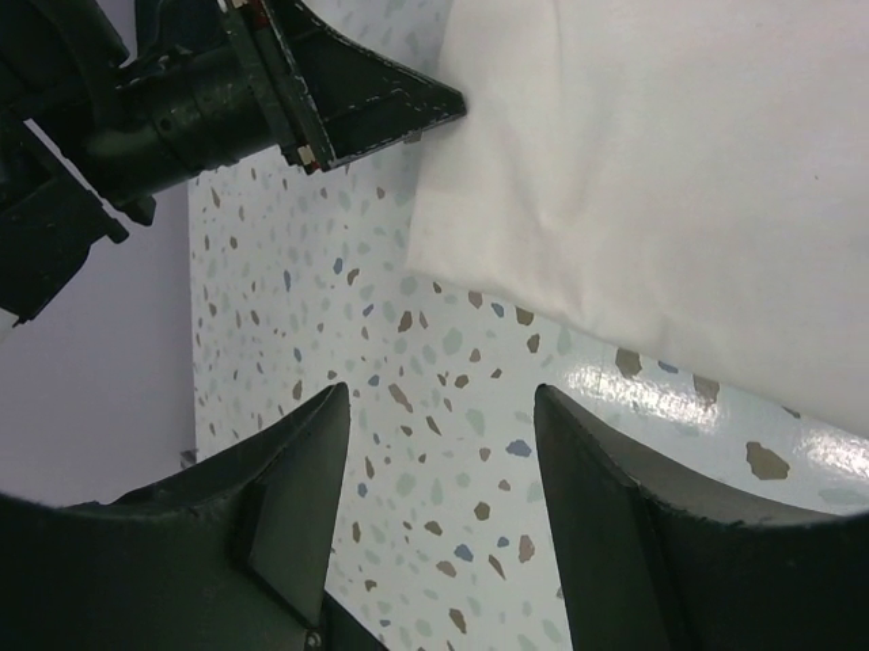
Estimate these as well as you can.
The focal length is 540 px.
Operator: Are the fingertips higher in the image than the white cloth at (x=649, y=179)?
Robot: No.
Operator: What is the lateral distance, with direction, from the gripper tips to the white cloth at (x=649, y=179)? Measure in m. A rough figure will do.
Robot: 0.10m right.
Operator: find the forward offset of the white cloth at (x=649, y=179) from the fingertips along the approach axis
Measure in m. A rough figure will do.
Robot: 0.13m in the pointing direction.
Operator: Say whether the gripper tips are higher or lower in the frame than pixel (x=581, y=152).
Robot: The gripper tips are lower in the frame.
